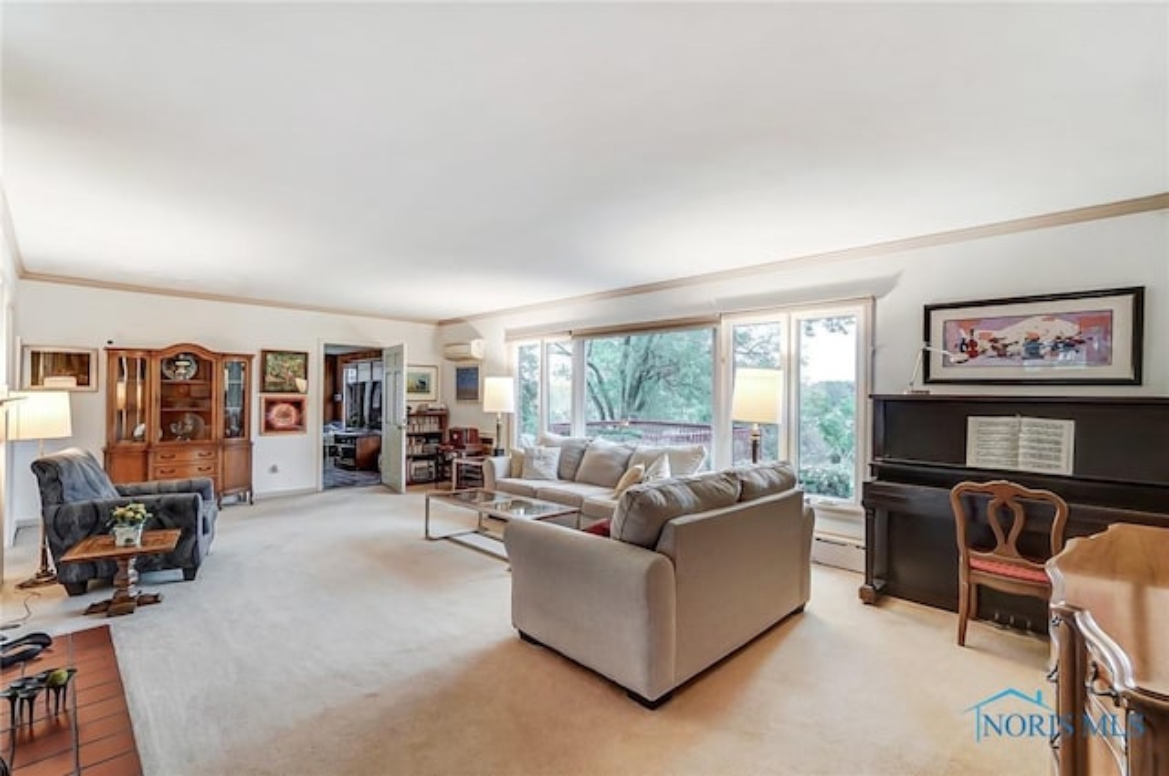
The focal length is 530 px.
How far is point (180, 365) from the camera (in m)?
5.629
